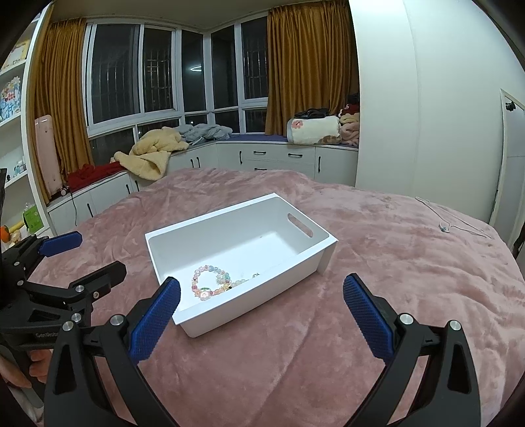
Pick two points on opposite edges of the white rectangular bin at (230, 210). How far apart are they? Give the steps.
True size ≈ 19.0 cm
Edges: (227, 207), (264, 303)
Apparent size = √((264 - 227)² + (303 - 207)²) = 103 px
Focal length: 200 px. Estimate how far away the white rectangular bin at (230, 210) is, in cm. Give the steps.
Distance = focal length · true size / apparent size = 200 · 19.0 / 103 = 36.9 cm
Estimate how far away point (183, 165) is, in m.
1.704
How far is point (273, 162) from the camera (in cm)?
182.1
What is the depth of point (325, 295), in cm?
34.6
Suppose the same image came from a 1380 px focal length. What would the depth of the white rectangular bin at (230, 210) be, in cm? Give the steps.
Distance = focal length · true size / apparent size = 1380 · 19.0 / 103 = 254.6 cm
